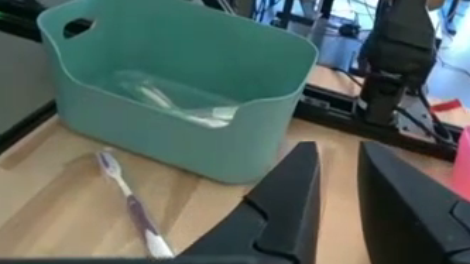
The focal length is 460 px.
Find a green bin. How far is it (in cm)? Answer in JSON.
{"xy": [223, 67], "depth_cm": 59.5}
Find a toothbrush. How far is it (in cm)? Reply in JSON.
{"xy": [157, 246], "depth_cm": 38.5}
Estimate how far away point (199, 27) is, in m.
0.585
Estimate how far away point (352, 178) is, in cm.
53.8
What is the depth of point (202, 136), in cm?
44.5
